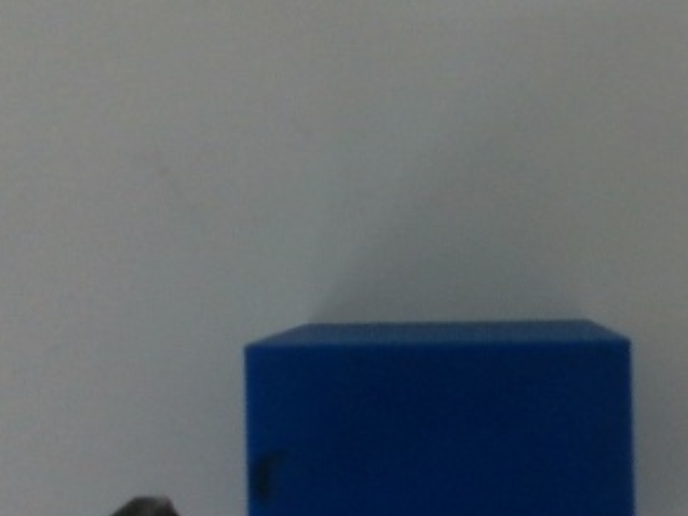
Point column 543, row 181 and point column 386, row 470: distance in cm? 6.7 cm.
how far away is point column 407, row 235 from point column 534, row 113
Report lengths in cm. 3.0 cm.
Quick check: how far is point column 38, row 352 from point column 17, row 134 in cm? 3.8 cm.
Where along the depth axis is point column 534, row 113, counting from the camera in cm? 17.9 cm.
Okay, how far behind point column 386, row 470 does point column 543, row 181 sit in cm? 4.5 cm.
